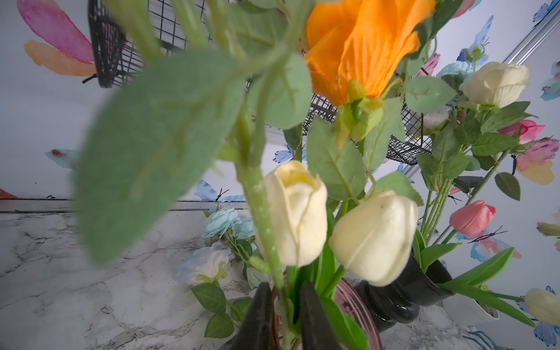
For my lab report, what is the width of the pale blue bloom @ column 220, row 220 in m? Around 0.038 m, I'd say.
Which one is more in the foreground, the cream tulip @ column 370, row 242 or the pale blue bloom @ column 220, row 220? The cream tulip is nearer the lens.
